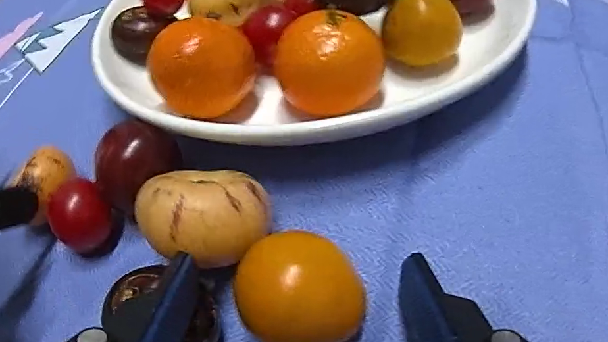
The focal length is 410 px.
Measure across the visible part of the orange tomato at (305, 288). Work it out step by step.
True size ≈ 3.6 cm
Edges: (245, 325), (351, 262)
Apparent size = √((351 − 245)² + (325 − 262)²) = 123 px
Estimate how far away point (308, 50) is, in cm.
15.3
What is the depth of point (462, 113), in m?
0.17
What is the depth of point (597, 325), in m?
0.10
